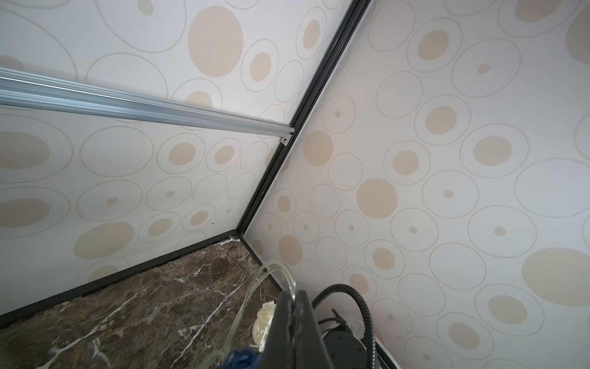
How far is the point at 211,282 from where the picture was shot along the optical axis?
0.611 meters

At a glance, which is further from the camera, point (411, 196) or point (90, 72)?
point (411, 196)

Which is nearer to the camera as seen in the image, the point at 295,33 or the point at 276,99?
the point at 295,33

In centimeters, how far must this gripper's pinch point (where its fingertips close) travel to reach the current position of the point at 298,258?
66.7

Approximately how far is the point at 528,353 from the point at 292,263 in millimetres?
589

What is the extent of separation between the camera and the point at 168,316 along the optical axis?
49.5 cm

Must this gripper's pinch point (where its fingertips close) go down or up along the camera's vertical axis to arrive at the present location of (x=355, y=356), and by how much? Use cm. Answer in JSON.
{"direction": "down", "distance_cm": 14.9}

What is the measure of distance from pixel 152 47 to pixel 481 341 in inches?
33.04

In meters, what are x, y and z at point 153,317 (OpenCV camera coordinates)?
(-0.325, 0.290, 0.481)

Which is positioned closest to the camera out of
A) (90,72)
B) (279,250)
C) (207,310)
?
(90,72)

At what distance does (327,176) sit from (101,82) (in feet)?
1.730

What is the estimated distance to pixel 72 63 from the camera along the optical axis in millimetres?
259

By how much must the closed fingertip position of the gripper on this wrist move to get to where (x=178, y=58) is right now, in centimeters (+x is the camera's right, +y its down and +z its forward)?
(-18.7, -24.3, 24.1)

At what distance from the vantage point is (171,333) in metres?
0.474

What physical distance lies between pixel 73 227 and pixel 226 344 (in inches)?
15.67

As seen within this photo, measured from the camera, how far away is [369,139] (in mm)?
560

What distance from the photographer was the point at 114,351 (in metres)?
0.407

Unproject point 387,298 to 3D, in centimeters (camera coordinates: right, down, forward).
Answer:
(26.3, 29.8, 57.5)

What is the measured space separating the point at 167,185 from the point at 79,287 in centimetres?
28.8

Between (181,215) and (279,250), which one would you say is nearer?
(181,215)

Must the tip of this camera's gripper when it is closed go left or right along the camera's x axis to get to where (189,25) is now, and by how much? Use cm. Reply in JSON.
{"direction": "left", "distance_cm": 16.0}

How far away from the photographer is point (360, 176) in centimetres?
58.2

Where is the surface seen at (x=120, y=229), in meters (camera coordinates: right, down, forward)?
(-0.393, 0.096, 0.470)

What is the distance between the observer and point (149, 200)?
47.7cm

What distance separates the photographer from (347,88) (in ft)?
1.905

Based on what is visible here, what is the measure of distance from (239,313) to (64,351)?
33.9 centimetres

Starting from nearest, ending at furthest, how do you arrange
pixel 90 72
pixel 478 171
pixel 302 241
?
pixel 90 72, pixel 478 171, pixel 302 241
